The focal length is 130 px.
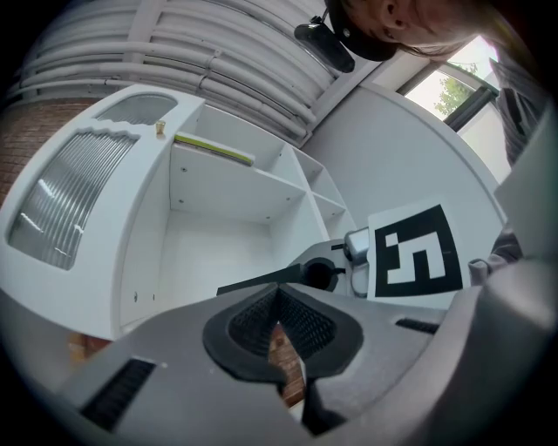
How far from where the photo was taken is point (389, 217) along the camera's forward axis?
81mm

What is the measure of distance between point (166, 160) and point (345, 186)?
106.8 cm

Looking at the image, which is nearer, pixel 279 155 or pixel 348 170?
pixel 279 155

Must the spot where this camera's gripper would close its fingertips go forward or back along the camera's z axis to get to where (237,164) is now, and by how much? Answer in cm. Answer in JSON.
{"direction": "forward", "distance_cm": 17.6}

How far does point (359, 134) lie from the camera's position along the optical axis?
2.847ft

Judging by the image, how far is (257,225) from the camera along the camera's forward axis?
54.1 cm

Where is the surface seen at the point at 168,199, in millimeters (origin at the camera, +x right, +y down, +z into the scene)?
(-312, -63, 306)

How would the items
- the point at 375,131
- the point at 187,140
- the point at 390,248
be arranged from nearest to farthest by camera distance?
the point at 390,248, the point at 187,140, the point at 375,131

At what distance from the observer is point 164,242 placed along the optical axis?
1.010ft

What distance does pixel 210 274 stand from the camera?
35.2cm

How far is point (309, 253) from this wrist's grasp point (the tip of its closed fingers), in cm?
5.7

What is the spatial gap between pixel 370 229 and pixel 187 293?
42.2cm

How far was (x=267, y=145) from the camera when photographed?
0.552 m

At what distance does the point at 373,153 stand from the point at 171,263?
1266mm

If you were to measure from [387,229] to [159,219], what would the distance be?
38.4cm

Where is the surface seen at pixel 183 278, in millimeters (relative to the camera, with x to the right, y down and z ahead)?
(-265, 157, 301)

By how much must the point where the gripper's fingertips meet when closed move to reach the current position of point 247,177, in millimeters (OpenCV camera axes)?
(-90, -169, 212)

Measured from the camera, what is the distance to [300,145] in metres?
1.213

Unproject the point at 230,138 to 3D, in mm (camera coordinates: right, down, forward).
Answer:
(-205, -354, 485)

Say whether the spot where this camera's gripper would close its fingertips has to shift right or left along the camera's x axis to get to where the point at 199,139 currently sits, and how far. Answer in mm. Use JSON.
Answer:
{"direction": "left", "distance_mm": 175}

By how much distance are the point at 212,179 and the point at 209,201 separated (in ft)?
0.306

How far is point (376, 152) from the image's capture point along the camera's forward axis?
2.494 ft

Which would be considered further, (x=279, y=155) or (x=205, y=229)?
(x=279, y=155)

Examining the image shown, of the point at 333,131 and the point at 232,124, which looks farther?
the point at 333,131

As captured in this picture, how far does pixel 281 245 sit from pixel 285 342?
40.5 cm

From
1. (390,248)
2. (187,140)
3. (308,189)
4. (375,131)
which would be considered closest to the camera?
(390,248)

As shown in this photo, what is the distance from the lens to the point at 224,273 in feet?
1.242
